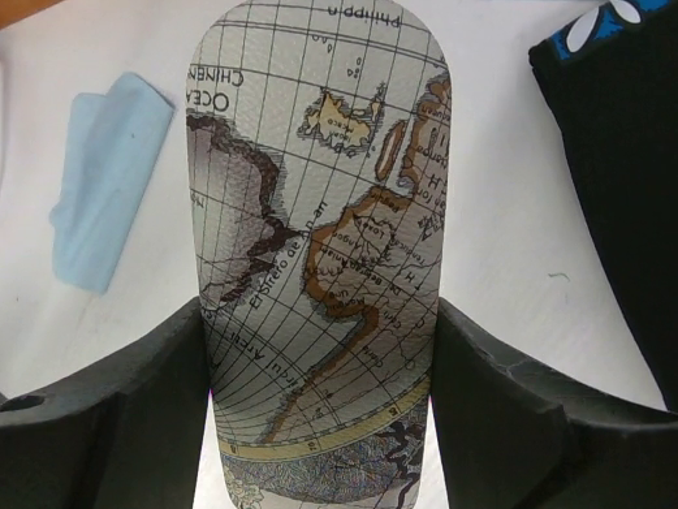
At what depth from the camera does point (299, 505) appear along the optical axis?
0.451ft

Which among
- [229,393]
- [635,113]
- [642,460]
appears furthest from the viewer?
[635,113]

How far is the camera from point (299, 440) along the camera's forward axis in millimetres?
129

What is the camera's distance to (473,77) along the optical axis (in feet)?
0.897

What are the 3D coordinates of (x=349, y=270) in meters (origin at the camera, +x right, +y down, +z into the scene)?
(0.002, 0.003, 0.112)

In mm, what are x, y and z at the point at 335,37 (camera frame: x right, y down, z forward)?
(-1, -43, 99)

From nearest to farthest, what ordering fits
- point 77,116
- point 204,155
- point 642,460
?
point 642,460 → point 204,155 → point 77,116

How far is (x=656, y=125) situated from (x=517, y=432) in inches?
8.26

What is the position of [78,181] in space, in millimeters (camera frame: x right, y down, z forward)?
(-182, -51, 349)

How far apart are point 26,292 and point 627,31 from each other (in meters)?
0.413

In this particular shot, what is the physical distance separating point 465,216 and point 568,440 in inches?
8.92

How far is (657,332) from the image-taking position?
0.249 metres

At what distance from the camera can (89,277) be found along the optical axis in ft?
1.167

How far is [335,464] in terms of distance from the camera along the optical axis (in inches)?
5.17

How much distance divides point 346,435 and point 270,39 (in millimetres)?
94

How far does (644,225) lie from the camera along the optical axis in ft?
0.793

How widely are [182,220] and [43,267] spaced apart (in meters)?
0.125

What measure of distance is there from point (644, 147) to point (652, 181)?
0.64 inches

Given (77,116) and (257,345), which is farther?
(77,116)

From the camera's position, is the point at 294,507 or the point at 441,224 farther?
the point at 294,507

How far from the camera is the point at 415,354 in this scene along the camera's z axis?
0.124 meters

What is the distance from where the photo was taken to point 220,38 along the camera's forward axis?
0.100m

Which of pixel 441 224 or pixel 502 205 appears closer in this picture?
pixel 441 224
